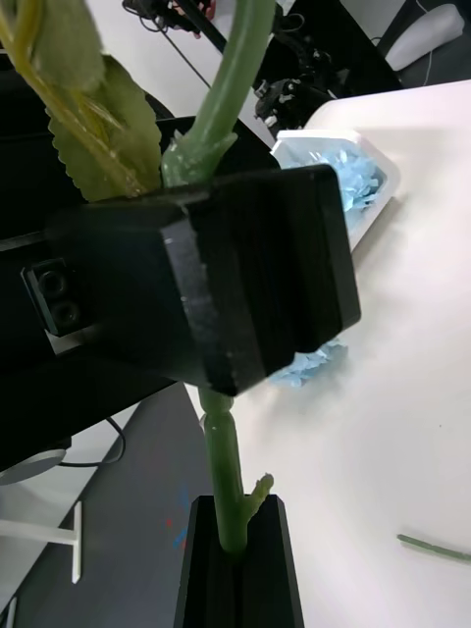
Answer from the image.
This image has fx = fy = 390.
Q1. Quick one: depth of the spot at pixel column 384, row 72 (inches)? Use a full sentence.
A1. Looking through the camera, the spot at pixel column 384, row 72 is about 39.4 inches away.

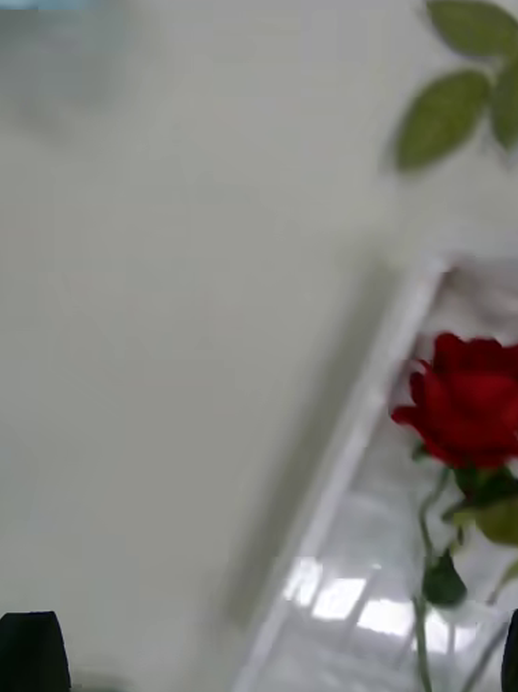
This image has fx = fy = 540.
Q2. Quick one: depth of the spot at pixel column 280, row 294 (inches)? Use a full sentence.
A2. Looking through the camera, the spot at pixel column 280, row 294 is about 13.6 inches away.

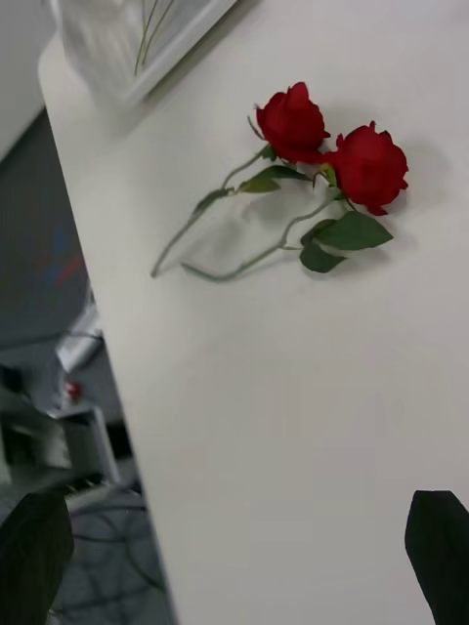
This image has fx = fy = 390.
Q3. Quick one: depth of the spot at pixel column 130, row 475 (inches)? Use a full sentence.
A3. Looking through the camera, the spot at pixel column 130, row 475 is about 29.8 inches away.

